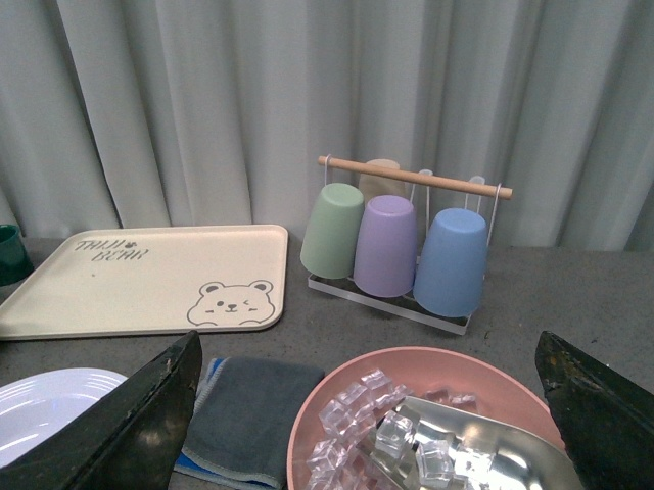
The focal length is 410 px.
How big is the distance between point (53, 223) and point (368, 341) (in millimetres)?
589

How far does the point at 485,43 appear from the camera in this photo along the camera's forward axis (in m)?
0.56

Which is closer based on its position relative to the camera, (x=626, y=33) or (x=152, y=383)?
(x=152, y=383)

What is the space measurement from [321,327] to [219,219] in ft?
0.99

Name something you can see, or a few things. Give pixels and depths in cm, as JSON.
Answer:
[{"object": "pink ice bowl", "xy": [336, 389], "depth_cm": 32.6}]

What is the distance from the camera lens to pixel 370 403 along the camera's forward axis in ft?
1.05

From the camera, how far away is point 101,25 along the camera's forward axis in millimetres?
517

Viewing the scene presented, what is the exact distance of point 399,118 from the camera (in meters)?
0.60

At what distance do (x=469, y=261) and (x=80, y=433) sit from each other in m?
0.40

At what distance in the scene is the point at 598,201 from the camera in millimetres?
664

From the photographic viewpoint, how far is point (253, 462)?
34.5 centimetres

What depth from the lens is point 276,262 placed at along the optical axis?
0.63 m

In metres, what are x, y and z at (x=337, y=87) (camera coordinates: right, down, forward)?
(0.015, -0.232, 0.579)

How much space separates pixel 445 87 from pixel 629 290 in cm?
40.1

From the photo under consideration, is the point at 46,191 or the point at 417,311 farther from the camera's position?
the point at 46,191

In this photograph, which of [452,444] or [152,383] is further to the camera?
[452,444]

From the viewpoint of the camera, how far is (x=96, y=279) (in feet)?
1.97

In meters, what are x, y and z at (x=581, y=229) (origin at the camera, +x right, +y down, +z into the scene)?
(0.438, -0.036, 0.694)
